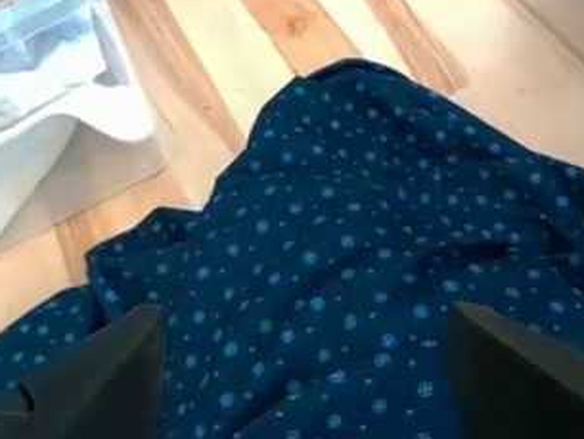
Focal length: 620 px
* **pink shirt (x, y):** pink shirt not visible
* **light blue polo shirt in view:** no
